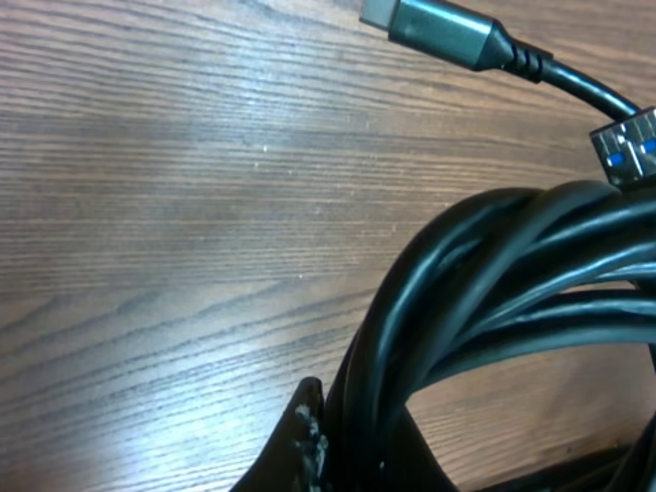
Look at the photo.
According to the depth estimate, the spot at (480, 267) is 78 mm from the camera.
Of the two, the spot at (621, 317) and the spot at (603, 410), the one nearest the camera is the spot at (621, 317).
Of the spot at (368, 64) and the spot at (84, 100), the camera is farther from the spot at (368, 64).
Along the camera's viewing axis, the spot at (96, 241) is 239 mm out.
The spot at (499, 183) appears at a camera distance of 312 mm.
